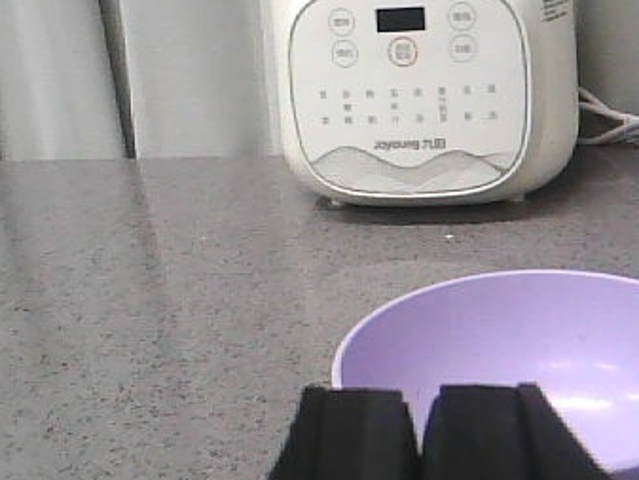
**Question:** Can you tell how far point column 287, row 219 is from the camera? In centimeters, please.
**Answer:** Approx. 63.5 cm

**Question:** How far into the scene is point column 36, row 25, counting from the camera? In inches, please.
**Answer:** Approx. 32.4 in

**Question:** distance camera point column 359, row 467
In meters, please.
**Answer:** Approx. 0.094 m

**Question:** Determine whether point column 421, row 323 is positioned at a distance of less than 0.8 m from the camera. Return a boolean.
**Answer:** True

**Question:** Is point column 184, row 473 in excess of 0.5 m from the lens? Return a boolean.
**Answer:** False

